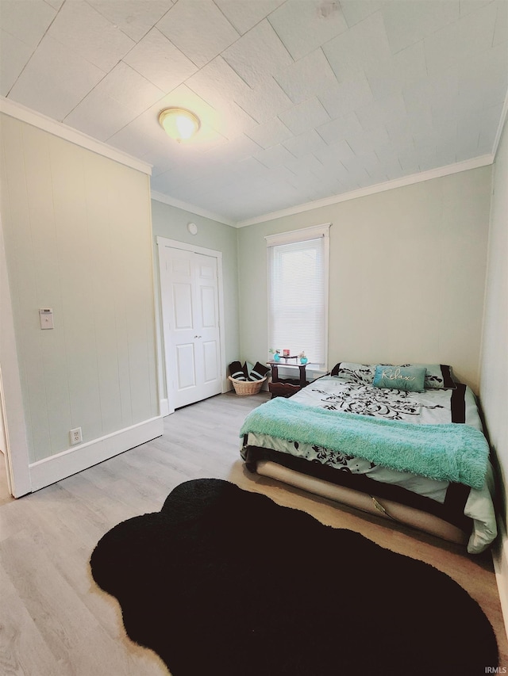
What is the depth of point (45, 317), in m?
2.01
